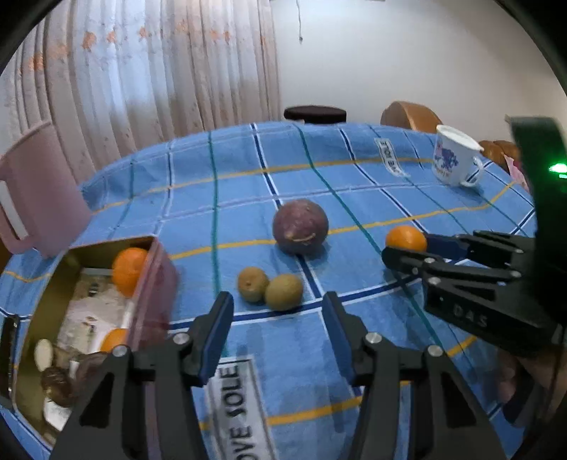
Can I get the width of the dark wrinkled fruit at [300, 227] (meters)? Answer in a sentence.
The real width of the dark wrinkled fruit at [300, 227] is roughly 0.048m.
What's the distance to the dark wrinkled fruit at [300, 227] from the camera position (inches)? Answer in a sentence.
The dark wrinkled fruit at [300, 227] has a depth from the camera of 6.9in.
